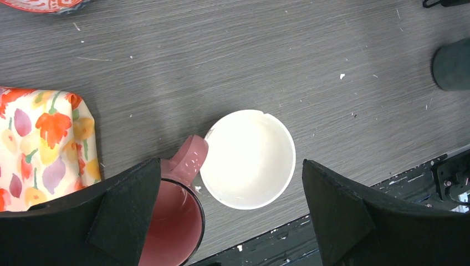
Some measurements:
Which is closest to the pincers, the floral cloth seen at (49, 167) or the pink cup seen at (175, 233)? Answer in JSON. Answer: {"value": "pink cup"}
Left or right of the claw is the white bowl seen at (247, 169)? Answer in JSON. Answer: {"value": "right"}
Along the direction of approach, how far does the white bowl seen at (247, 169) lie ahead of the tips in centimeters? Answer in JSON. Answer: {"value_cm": 9.0}
